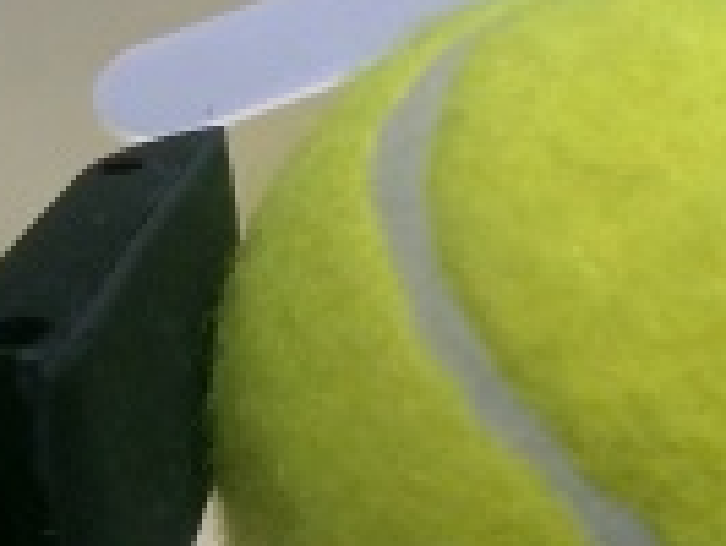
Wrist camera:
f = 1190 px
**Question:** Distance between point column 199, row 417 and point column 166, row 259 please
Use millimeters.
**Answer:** approximately 14 mm

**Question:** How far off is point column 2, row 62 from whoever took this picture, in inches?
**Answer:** approximately 7.8 in

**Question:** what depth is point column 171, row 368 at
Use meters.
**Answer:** approximately 0.093 m

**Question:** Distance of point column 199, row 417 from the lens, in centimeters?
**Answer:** approximately 9.9 cm

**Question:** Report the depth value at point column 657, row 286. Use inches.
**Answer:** approximately 2.8 in

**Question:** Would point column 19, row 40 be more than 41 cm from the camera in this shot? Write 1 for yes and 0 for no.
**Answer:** 0

